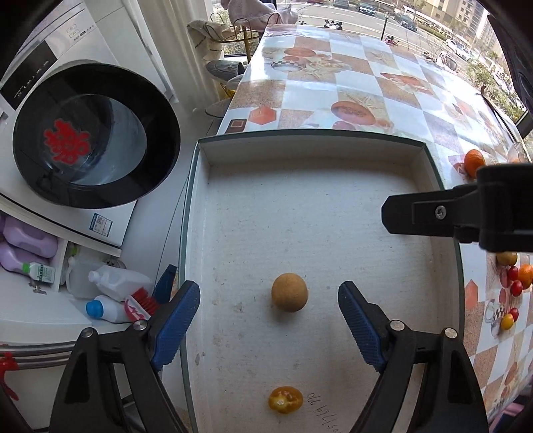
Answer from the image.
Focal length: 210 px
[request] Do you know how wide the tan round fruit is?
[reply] 1.0 in
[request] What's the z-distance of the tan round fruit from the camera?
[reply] 4.8 in
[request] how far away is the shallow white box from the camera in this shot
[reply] 6.5 in
